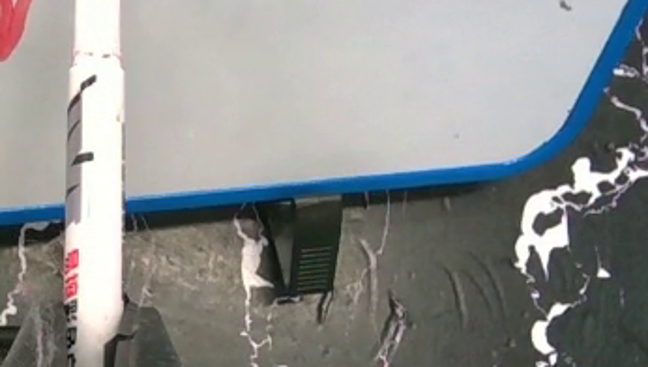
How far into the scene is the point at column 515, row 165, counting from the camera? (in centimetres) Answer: 24.1 centimetres.
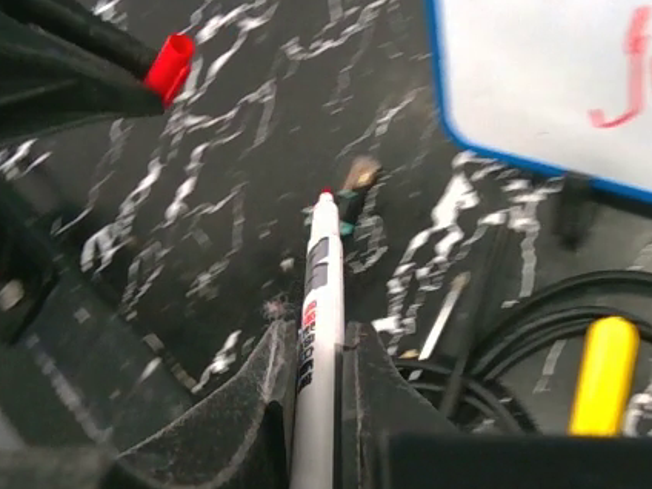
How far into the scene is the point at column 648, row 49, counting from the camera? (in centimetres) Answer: 23.6 centimetres.
